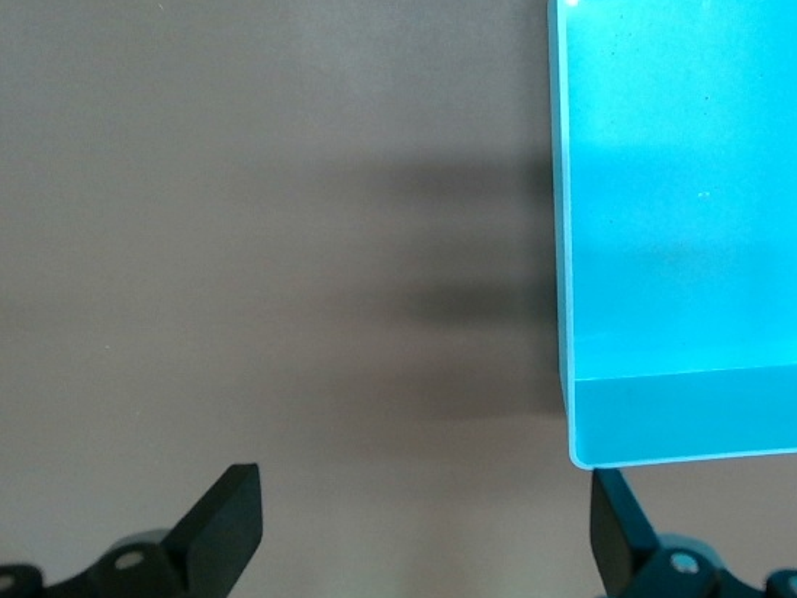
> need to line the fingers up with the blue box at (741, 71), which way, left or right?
Right.
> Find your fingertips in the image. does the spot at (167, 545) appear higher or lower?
Lower.
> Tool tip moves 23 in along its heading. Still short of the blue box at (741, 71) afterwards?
No.
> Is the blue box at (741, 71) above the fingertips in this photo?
Yes.
